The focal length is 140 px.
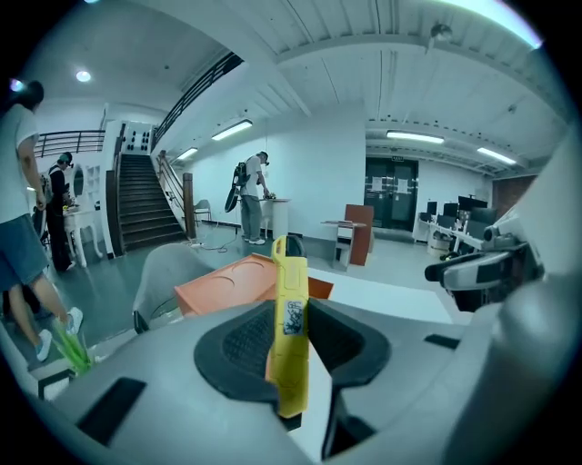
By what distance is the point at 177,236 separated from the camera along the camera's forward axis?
2.301 metres

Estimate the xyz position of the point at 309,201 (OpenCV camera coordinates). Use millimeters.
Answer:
(362, -600, 2558)

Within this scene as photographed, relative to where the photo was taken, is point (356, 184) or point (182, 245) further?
point (356, 184)

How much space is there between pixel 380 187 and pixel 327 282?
16.273 feet

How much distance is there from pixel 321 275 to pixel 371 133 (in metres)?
4.031

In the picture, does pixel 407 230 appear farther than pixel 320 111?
Yes

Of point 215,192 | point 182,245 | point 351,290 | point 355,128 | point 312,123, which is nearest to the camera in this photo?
point 351,290

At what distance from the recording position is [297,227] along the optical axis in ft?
9.084

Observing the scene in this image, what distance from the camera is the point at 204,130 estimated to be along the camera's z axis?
2.660 metres

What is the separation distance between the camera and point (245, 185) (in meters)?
2.092

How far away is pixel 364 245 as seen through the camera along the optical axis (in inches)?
85.61

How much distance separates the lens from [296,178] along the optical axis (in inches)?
101.87

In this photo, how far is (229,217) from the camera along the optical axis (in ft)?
11.796

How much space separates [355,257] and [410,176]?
3.785 metres

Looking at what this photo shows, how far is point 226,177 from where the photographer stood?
133.26 inches

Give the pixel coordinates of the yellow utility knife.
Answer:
(291, 318)

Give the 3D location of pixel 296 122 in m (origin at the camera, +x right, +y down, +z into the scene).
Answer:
(0.127, -2.234, 2.329)

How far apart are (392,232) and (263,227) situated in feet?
13.780
